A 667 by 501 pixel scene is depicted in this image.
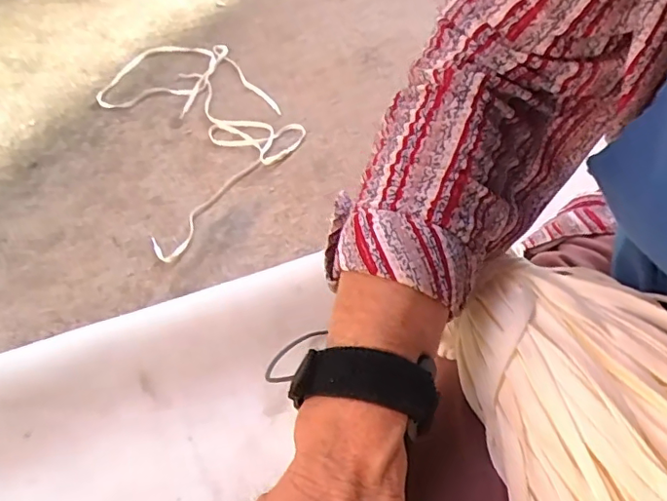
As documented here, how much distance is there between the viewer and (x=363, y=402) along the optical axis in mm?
212

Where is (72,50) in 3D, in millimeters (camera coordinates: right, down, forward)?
(-635, -487, 1354)

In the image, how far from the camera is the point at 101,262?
2.888 ft

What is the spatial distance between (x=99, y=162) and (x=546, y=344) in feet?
3.149

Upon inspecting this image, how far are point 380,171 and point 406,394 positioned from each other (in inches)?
3.99

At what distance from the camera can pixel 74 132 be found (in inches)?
43.57

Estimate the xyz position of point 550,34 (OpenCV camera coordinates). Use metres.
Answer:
(0.090, -0.089, 0.231)

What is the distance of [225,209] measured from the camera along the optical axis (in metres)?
0.929

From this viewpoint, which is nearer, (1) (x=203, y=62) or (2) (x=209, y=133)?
(2) (x=209, y=133)

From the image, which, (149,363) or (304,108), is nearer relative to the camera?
(149,363)

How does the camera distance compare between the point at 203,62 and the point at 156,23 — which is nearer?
the point at 203,62

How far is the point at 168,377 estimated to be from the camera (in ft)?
2.291

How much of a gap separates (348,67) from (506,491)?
100.9 centimetres

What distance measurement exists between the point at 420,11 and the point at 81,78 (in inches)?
31.25

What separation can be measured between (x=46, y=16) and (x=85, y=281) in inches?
40.08

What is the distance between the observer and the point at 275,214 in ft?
2.943

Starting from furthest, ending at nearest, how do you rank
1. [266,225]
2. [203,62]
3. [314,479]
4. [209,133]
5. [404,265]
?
[203,62] > [209,133] > [266,225] > [404,265] > [314,479]

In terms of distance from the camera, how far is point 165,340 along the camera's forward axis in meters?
0.711

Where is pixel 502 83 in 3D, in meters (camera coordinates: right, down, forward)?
(0.076, -0.075, 0.249)

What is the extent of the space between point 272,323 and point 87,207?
450 millimetres

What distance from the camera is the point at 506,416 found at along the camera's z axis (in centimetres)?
26.4

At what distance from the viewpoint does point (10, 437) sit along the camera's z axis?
680 mm

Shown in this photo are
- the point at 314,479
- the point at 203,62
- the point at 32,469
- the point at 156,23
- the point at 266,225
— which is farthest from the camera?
the point at 156,23
